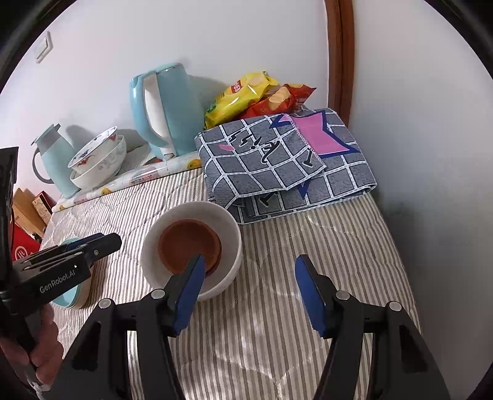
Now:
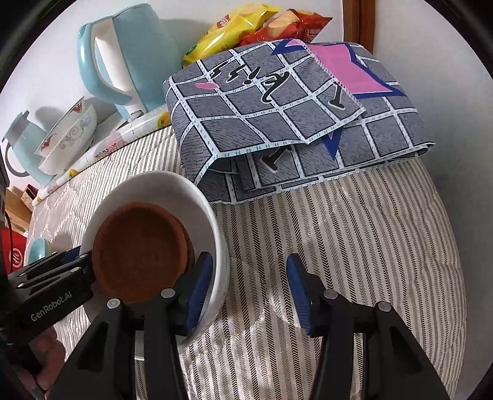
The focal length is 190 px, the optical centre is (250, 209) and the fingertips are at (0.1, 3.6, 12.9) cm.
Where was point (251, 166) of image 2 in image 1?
[253, 203]
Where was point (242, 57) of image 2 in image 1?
[250, 128]
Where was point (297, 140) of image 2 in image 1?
[280, 188]
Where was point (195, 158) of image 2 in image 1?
[225, 196]
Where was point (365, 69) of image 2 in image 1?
[332, 135]
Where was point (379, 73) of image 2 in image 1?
[342, 136]
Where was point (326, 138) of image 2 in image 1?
[299, 186]
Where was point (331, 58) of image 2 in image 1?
[309, 128]
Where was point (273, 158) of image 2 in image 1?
[266, 198]
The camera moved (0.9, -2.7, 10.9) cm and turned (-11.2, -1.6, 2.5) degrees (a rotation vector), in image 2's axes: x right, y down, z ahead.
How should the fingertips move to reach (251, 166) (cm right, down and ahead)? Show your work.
Match in image 1: (253, 203)
Lens distortion: small
Corrected for the turn = (253, 203) rotated by (11.2, 1.6, -2.5) degrees = (257, 165)
Disparity in x = 257 - 251 = 6 px, too small to triangulate
Depth ≈ 15.6 cm
Right of the camera = (x - centre x) × depth / focal length = (251 - 250) × 15.6 / 190 = 0.1 cm
Down from the camera = (y - centre y) × depth / focal length = (166 - 209) × 15.6 / 190 = -3.5 cm
From the fingertips = (right, down, depth) - fingertips = (0.1, -3.5, 15.6) - (0.1, 3.6, 12.9) = (0.0, -7.1, 2.7) cm
Would the fingertips close on that exact spot? no
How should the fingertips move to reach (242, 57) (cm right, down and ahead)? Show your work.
Match in image 1: (250, 128)
Lens distortion: too large to triangulate
Depth ≈ 15.6 cm
Right of the camera ≈ -0.9 cm
Down from the camera ≈ -16.5 cm
From the fingertips = (right, down, depth) - fingertips = (-0.9, -16.5, 15.6) - (0.1, 3.6, 12.9) = (-1.0, -20.1, 2.7) cm
Would the fingertips close on that exact spot? no
